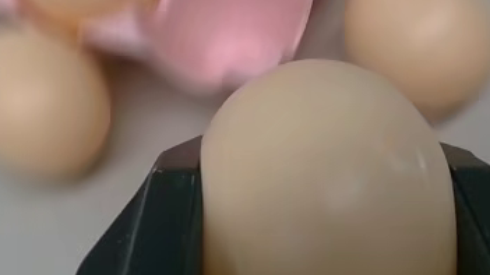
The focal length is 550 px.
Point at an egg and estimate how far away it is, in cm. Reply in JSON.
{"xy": [331, 231], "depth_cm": 7.0}
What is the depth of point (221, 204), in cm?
7.5
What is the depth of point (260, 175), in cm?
7.3
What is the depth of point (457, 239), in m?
0.075
